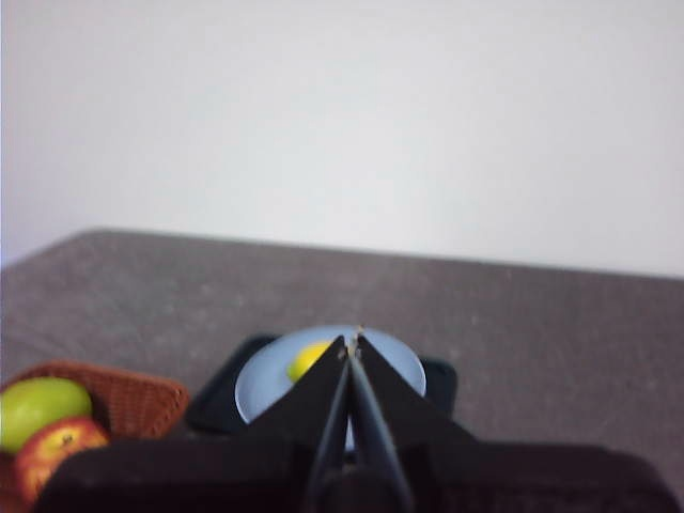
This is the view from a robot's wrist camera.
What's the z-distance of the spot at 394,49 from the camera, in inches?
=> 28.6
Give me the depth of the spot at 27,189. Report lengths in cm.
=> 105.6
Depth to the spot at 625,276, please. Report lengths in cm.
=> 73.4
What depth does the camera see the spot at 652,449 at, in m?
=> 0.444
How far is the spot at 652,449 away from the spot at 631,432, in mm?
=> 23
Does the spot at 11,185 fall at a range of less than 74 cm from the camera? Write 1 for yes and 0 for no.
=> 0
